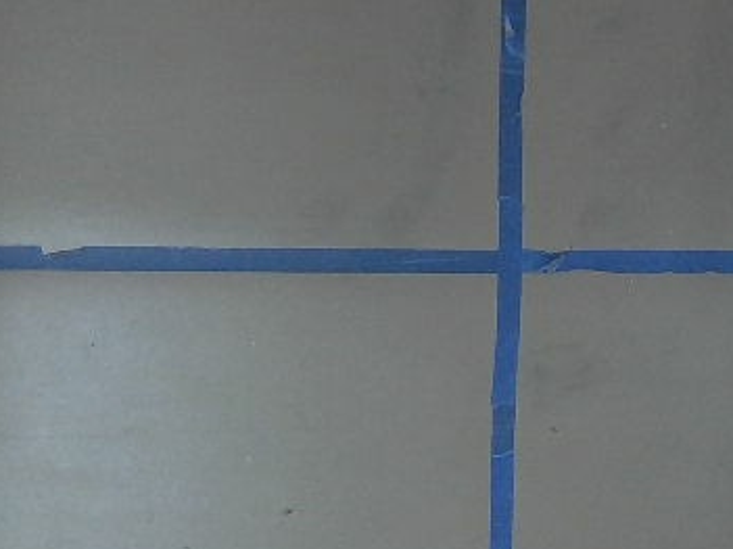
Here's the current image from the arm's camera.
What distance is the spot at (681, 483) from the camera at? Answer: Around 42.2 cm.
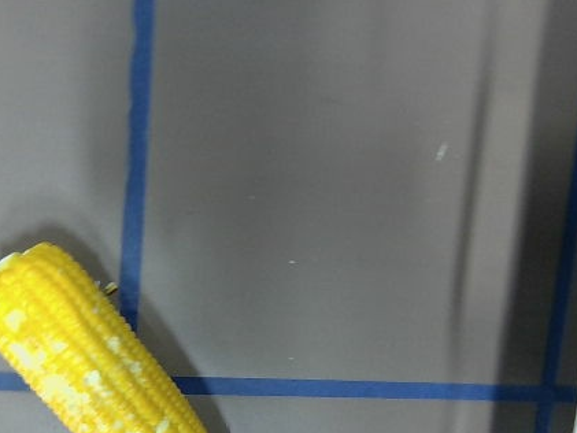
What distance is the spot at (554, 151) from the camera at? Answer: Around 35.6 cm.
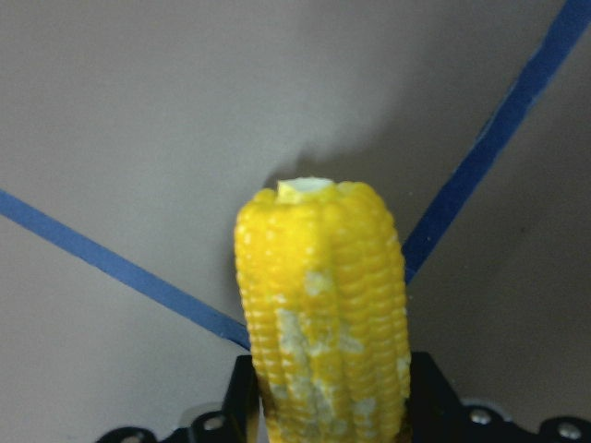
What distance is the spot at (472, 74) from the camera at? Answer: Around 14.1 cm.
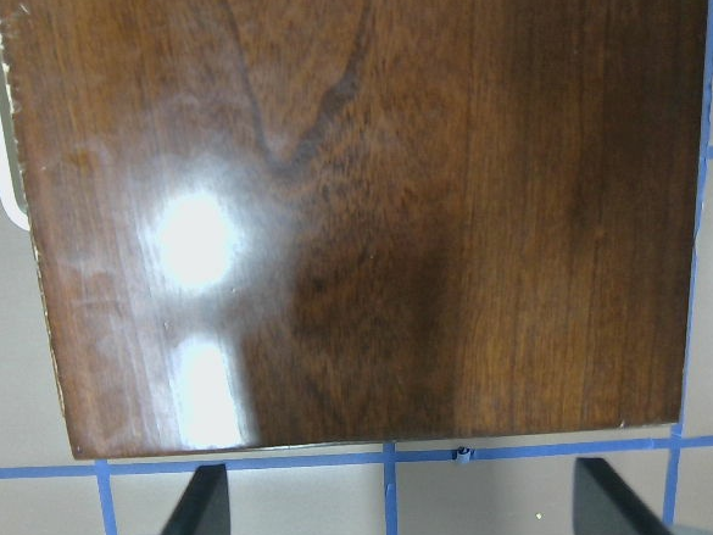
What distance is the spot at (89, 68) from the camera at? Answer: Around 20.6 cm.
